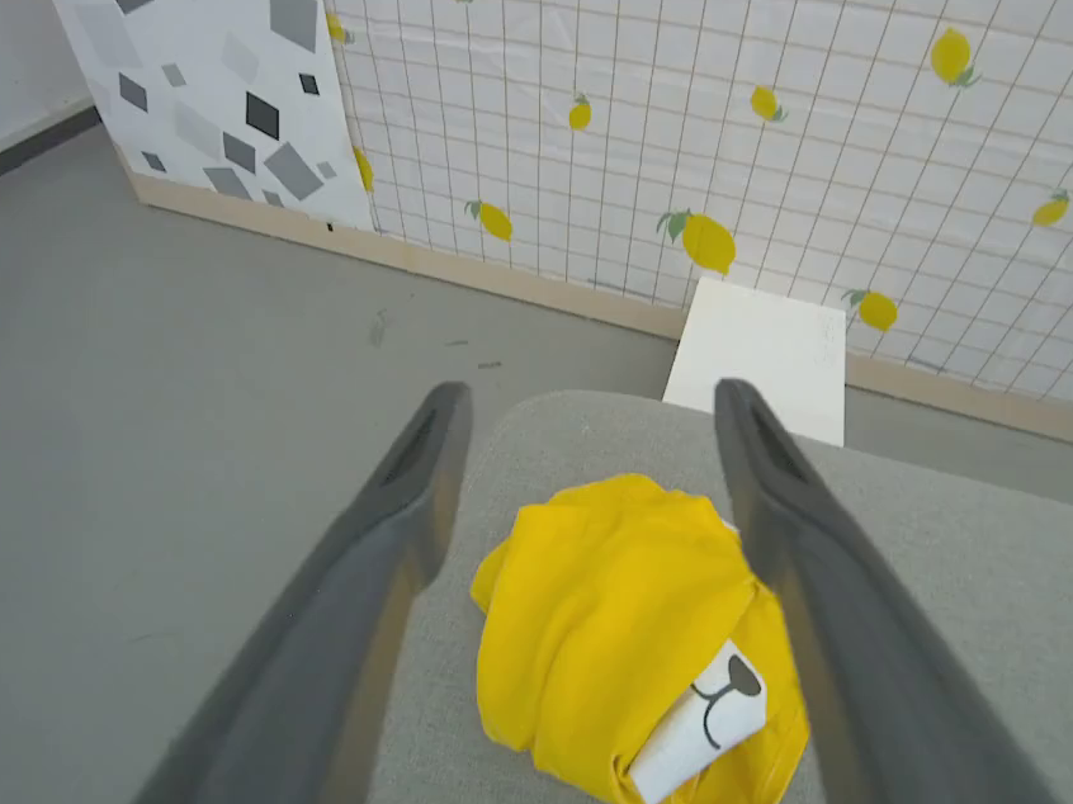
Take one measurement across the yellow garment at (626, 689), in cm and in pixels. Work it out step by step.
Actual span ≈ 13.6 cm
Opposite edges: (580, 788), (713, 509)
Span in the image = √((713 − 580)² + (788 − 509)²) = 309 px
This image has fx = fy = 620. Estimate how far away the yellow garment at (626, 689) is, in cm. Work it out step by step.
Depth = focal length × actual span ÷ span in the image = 620 × 13.6 ÷ 309 = 27.3 cm
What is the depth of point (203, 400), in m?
0.918
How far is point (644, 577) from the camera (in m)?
0.278
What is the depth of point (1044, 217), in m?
0.723
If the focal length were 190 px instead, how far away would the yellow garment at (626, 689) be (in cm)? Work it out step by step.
Depth = focal length × actual span ÷ span in the image = 190 × 13.6 ÷ 309 = 8.4 cm
